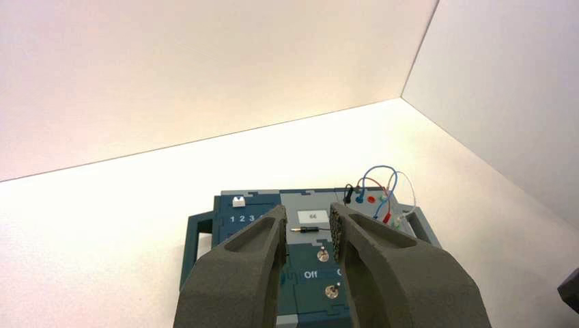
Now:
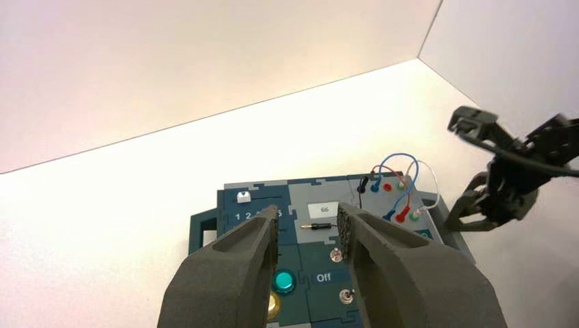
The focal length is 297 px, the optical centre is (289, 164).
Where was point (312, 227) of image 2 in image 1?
[301, 230]
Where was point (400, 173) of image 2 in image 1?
[383, 188]
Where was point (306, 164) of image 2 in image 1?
[297, 182]
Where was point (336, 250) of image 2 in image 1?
[323, 251]
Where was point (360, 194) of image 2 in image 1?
[346, 204]
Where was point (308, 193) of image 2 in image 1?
[298, 202]
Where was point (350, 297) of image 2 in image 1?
[335, 292]
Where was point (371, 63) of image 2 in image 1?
[358, 99]
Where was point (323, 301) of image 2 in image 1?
[309, 294]
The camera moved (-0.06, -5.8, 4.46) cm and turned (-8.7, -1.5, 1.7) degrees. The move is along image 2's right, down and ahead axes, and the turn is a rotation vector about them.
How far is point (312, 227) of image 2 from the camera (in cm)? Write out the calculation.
Same point in image 1: (301, 230)
Lens distortion: small
With the camera's turn undone = (301, 230) rotated by (8.7, 1.5, -1.7) degrees = (310, 183)
Parallax in y = 183 - 227 = -44 px
Pixels from centre = 183 - 164 = 19 px
Depth = (focal length · move down - pixels from centre · move ahead) / parallax = (297 · (-5.8) - 19 · 4.46) / (-44) = (-1722.6 - 84.74) / (-44) = -1807.34 / (-44) = 41.1 cm
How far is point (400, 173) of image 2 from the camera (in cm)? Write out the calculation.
Same point in image 1: (383, 188)
Lens distortion: small
With the camera's turn undone = (383, 188) rotated by (8.7, 1.5, -1.7) degrees = (392, 140)
Parallax in y = 140 - 173 = -33 px
Pixels from centre = 140 - 164 = -24 px
Depth = (focal length · move down - pixels from centre · move ahead) / parallax = (297 · (-5.8) - (-24) · 4.46) / (-33) = (-1722.6 - (-107.04)) / (-33) = -1615.56 / (-33) = 49.0 cm
